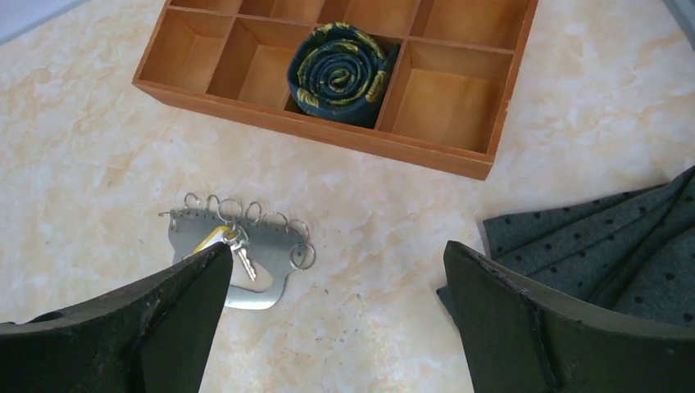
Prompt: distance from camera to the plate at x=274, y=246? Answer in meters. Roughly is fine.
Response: It's about 0.33 meters away.

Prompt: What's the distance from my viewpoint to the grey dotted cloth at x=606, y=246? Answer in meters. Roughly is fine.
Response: It's about 0.24 meters away.

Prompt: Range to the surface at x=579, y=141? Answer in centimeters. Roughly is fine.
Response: Around 28 centimeters.

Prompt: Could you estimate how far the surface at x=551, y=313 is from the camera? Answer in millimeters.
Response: Somewhere near 77 millimeters.

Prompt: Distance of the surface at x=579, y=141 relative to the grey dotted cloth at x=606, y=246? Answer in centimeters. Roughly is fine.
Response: I'd say 9 centimeters.

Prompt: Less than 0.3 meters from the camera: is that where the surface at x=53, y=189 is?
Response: No

